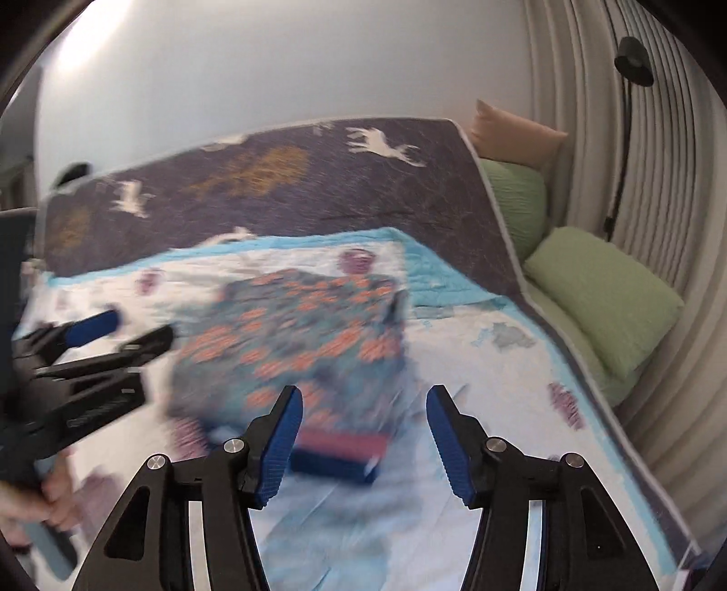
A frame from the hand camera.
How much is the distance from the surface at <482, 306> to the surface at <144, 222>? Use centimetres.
I get 106.3 cm.
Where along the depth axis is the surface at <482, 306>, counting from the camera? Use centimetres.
The camera is 59.8 cm from the surface at <482, 306>.
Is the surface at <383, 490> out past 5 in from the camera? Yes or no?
Yes
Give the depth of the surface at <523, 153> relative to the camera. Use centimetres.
77.4 cm or so.
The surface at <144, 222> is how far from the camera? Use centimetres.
I'd estimate 68.2 cm.
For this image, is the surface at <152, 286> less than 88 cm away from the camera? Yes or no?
Yes
